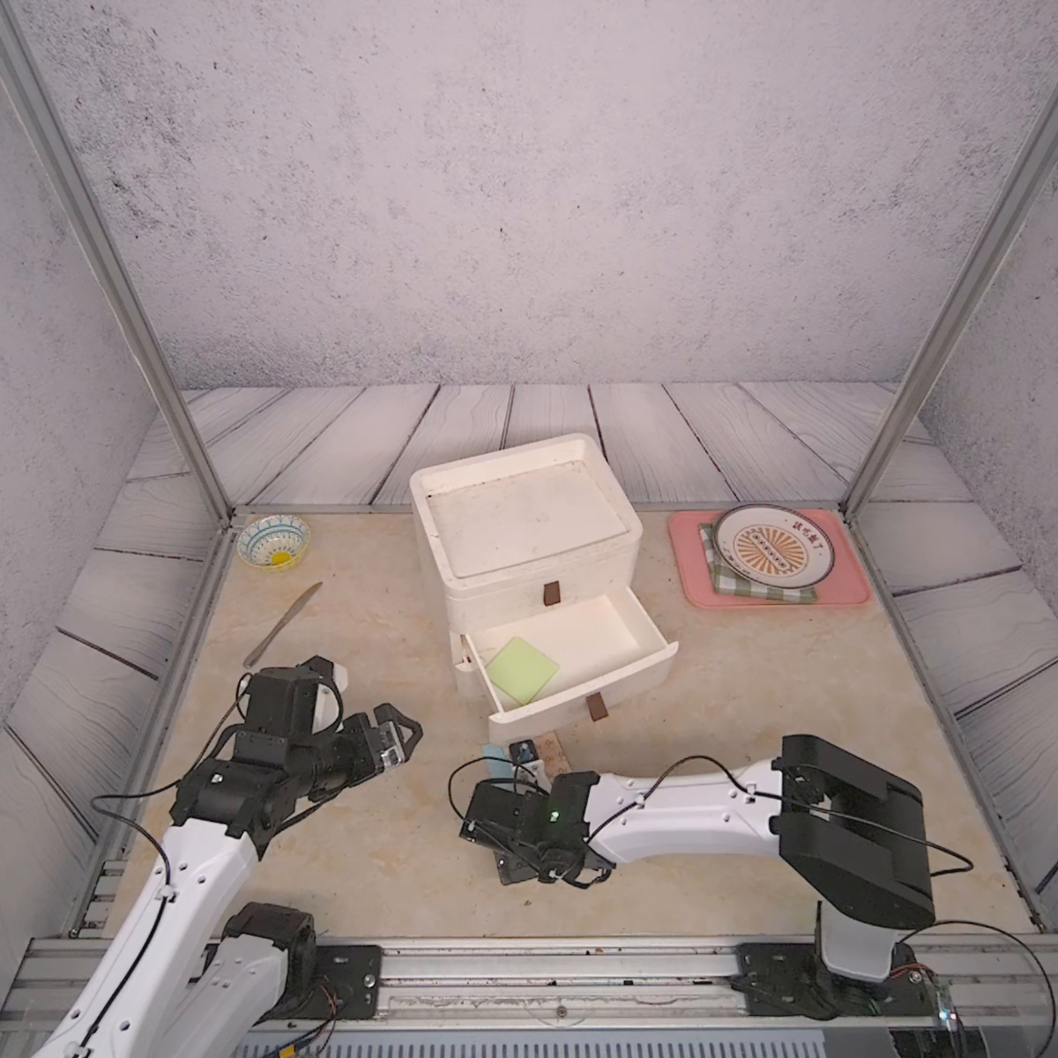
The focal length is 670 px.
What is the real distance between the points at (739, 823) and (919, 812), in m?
0.132
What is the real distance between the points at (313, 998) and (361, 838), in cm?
17.8
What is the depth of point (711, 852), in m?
0.528
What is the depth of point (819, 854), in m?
0.437
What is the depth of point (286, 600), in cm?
110.9
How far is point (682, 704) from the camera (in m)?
0.978
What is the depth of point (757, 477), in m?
1.235
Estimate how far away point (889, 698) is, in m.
0.984
